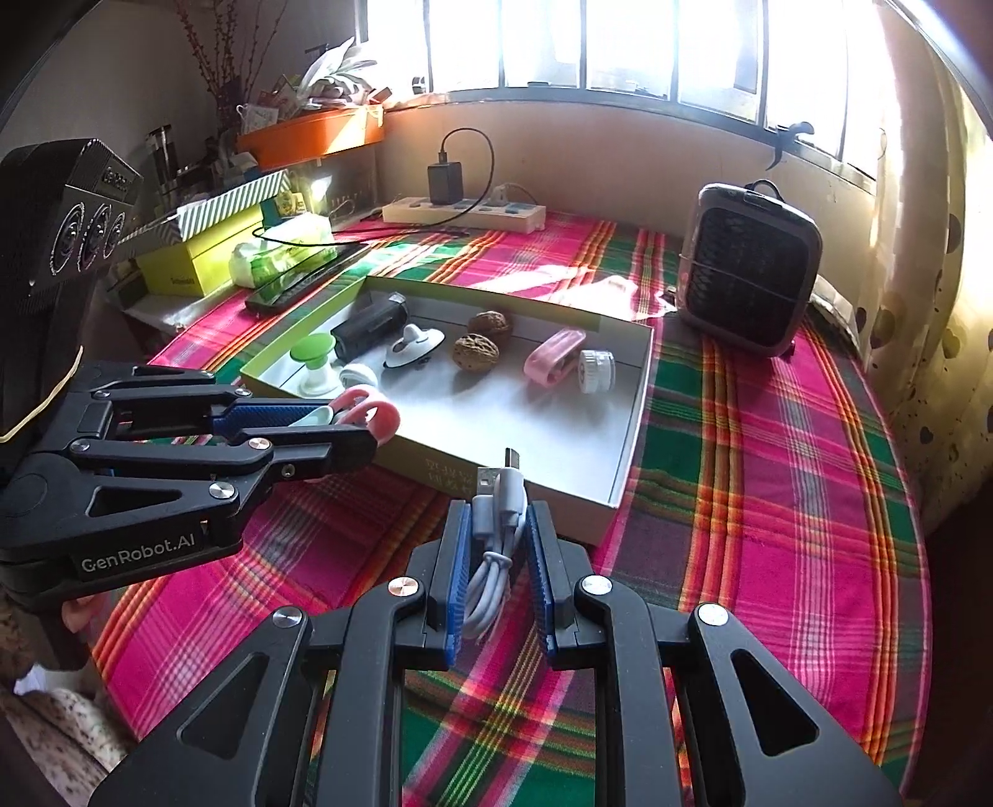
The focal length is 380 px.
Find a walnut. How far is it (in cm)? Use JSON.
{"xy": [473, 351], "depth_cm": 23.8}
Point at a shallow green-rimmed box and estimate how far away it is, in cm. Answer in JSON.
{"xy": [574, 441], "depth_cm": 21.2}
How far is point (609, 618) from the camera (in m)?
0.068
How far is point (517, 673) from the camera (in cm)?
12.8
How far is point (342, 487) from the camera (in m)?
0.194
